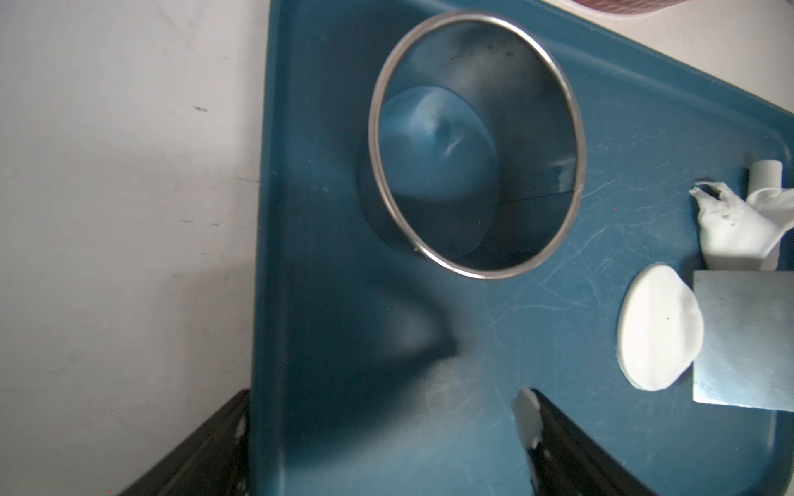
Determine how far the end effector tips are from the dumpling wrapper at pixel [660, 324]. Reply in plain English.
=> Straight-line range from the fingertips to the dumpling wrapper at pixel [660, 324]: 17.0 centimeters.
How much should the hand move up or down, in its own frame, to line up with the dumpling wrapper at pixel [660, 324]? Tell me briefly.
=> It's 2.5 centimeters down.
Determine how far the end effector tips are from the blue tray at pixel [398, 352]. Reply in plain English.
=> Straight-line range from the fingertips to the blue tray: 1.8 centimeters.
